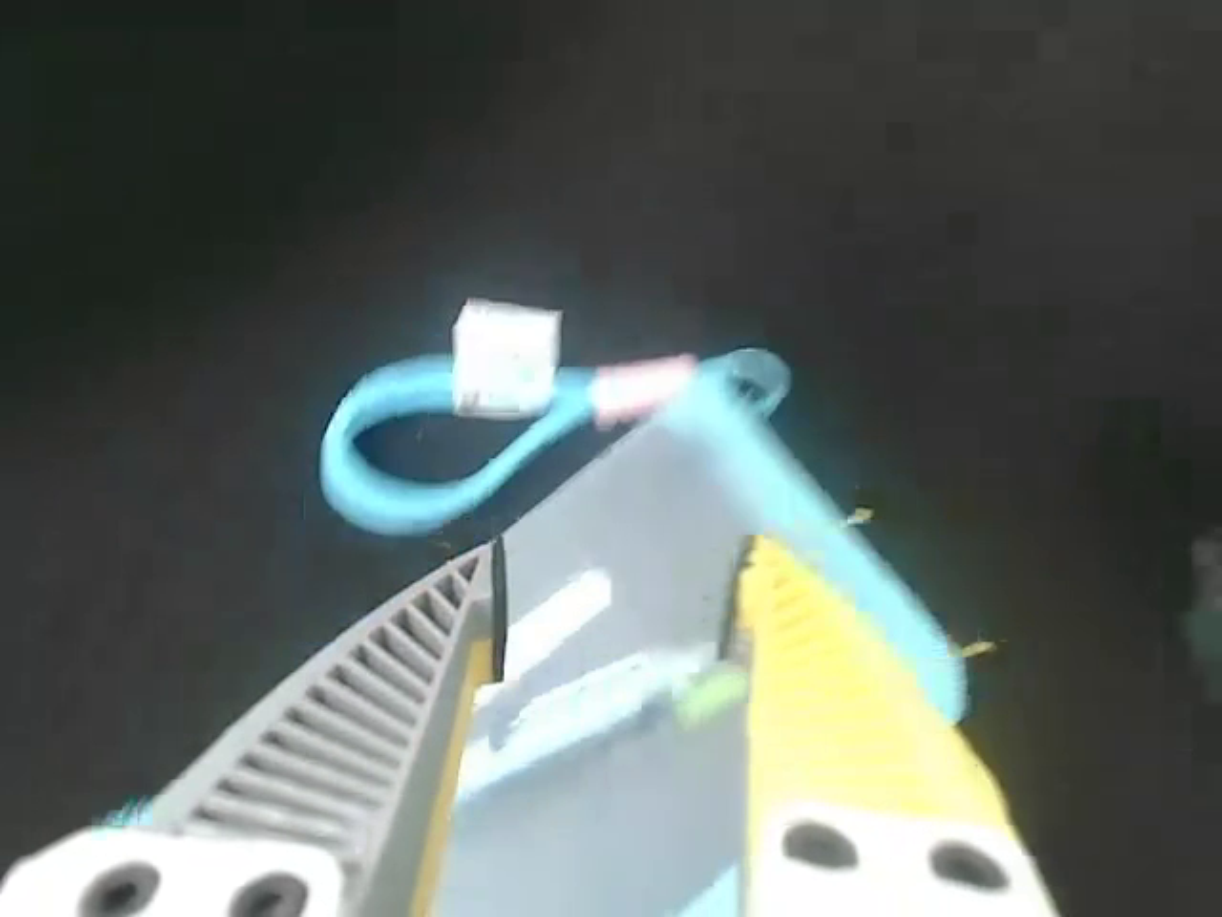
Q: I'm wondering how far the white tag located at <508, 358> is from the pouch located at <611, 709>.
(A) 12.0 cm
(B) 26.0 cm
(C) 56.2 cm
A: A
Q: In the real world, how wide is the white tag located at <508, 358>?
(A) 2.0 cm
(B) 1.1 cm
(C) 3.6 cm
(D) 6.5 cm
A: C
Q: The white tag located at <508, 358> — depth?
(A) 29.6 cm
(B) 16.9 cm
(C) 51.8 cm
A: A
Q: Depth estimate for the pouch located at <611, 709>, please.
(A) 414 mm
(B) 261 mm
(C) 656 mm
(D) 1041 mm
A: B
